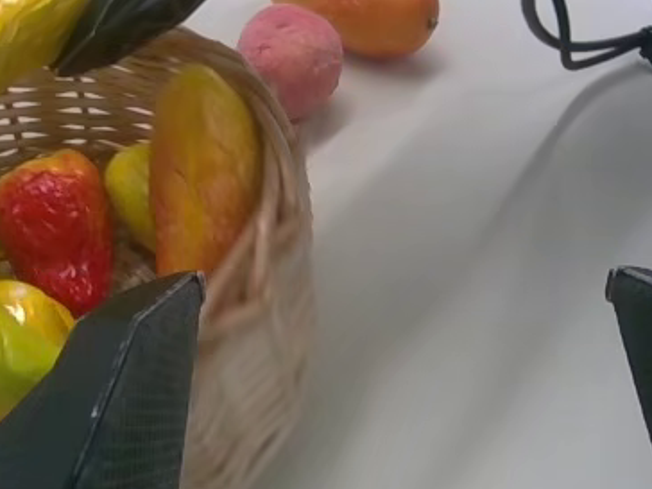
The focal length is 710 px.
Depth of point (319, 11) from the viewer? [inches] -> 16.2
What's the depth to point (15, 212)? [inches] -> 11.1
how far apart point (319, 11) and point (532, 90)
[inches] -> 5.1
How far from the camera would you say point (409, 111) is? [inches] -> 15.2
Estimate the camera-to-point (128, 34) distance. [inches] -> 7.7
